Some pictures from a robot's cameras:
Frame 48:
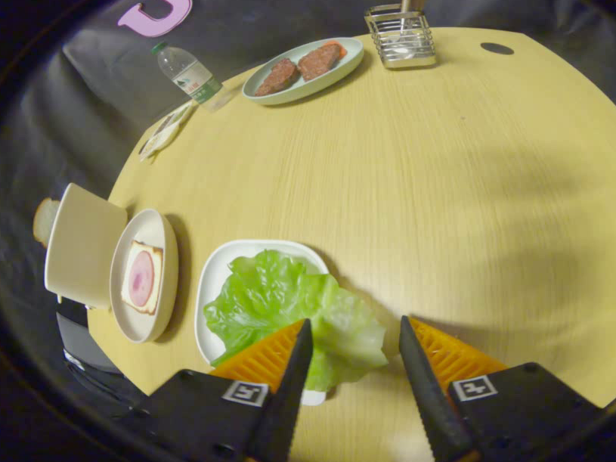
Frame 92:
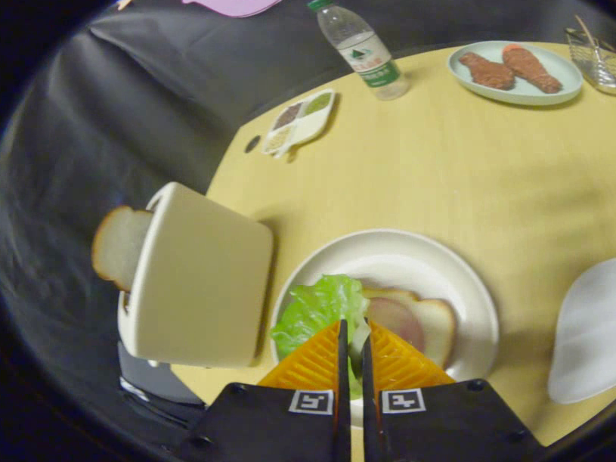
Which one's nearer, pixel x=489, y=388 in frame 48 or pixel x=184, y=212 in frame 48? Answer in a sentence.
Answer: Pixel x=489, y=388 in frame 48 is nearer the lens.
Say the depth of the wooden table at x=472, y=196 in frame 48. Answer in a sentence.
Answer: That's 0.165 m.
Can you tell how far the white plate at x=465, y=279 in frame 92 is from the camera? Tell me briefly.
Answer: Looks like 0.157 m.
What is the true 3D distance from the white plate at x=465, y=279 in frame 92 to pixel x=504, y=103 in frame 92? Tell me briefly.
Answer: About 0.271 m, straight-line.
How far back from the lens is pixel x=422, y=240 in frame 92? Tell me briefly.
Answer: Looks like 0.184 m.
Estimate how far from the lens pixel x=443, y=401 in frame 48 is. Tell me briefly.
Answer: 0.057 m or so.
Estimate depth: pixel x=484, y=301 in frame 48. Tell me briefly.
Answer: Close to 0.133 m.
